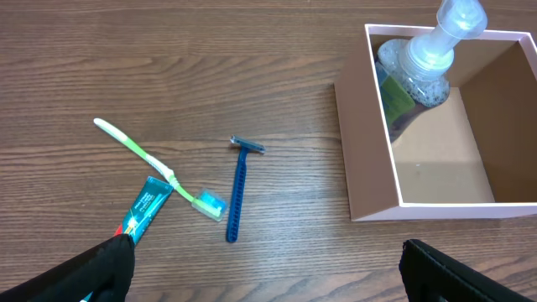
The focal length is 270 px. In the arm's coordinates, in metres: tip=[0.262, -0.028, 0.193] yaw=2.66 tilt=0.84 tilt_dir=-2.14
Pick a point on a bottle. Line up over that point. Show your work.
Bottle: pixel (413, 62)
Spot straight below the gripper: (249, 255)
Error right in the picture: about 0.142 m
Error up in the picture: about 0.167 m
Picture right, in the arm's axes = (cos(yaw), sin(yaw)) = (cos(2.66), sin(2.66)) = (-0.886, 0.463)
Picture up, in the arm's axes = (-sin(yaw), cos(yaw)) = (-0.463, -0.886)
Move = error right * picture right + error up * picture up = 0.142 * (-0.886, 0.463) + 0.167 * (-0.463, -0.886) = (-0.203, -0.082) m
Goal = tip + move = (0.262, -0.028) + (-0.203, -0.082) = (0.059, -0.110) m
Length of the move = sqrt((-0.203)^2 + (-0.082)^2) = 0.219 m
Lined up already (within 0.02 m)? 0.219 >= 0.02, so no
